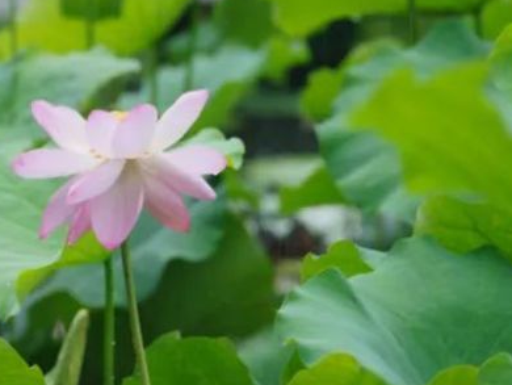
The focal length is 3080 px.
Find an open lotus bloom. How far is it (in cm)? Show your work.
Location: (118, 167)
Opposite edges: (16, 172), (223, 157)
Size in pixels = sqrt((223 - 16)^2 + (172 - 157)^2) = 208 px
Physical size ≈ 17.5 cm
Distance from the camera = focal length * physical size / size in pixels = 3080 * 17.5 / 208 = 259.1 cm
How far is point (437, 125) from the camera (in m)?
2.282
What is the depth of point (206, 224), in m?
3.323
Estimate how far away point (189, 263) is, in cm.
338.9
